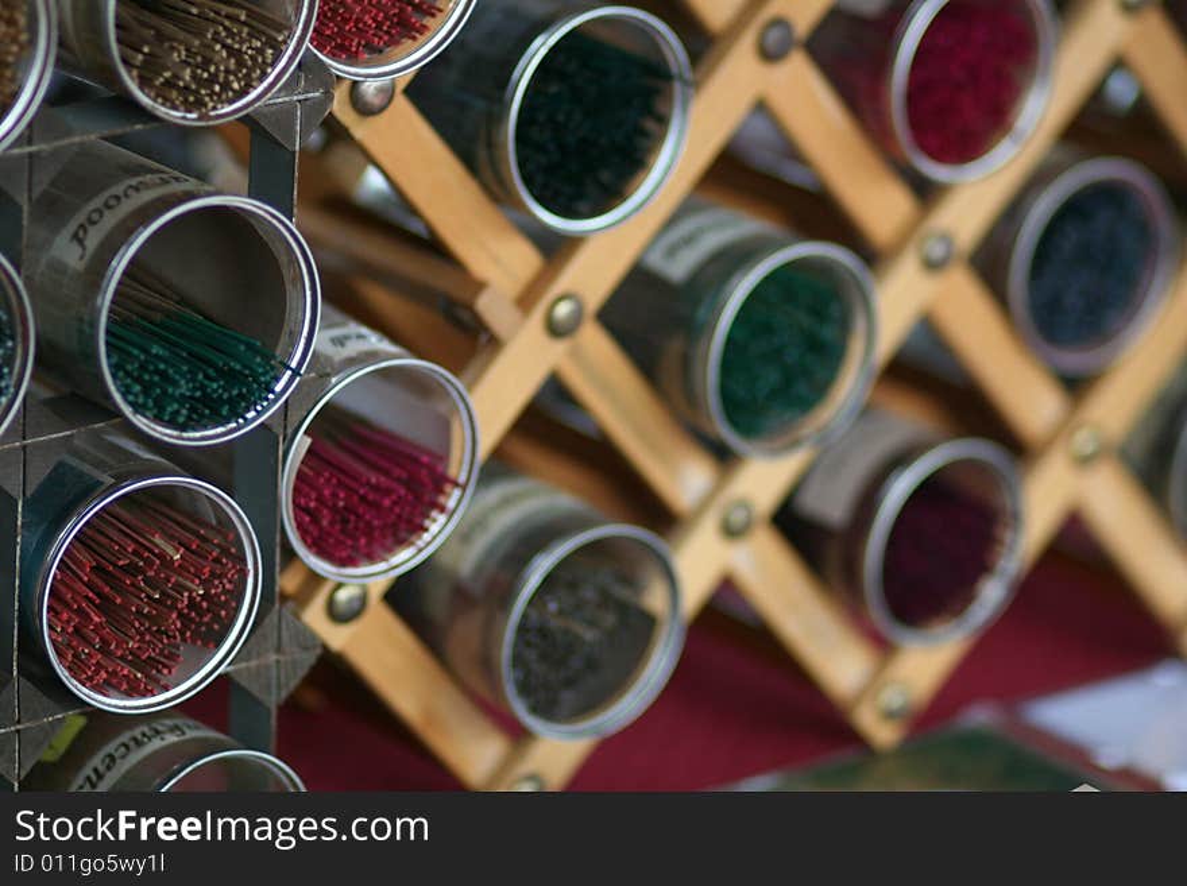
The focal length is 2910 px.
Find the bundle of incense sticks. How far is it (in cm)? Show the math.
Location: (140, 596)
Edge pixels: (68, 669), (216, 526)
Span in pixels = sqrt((216 - 68)^2 + (669 - 526)^2) = 206 px
Real span: about 6.5 cm
Depth = focal length * real span / span in pixels = 2910 * 6.5 / 206 = 91.8 cm
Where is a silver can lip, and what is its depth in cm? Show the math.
Location: (286, 351)
Edge pixels: (162, 440), (270, 208)
Span in pixels = sqrt((270 - 162)^2 + (440 - 208)^2) = 256 px
Real span: about 7.9 cm
Depth = focal length * real span / span in pixels = 2910 * 7.9 / 256 = 89.8 cm
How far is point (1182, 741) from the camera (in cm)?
121.7
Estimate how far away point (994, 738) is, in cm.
121.6
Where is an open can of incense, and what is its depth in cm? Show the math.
Location: (167, 297)
Edge pixels: (43, 189), (286, 397)
Span in pixels = sqrt((286 - 43)^2 + (397 - 189)^2) = 320 px
Real span: about 9.8 cm
Depth = focal length * real span / span in pixels = 2910 * 9.8 / 320 = 89.1 cm
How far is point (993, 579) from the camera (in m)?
1.205
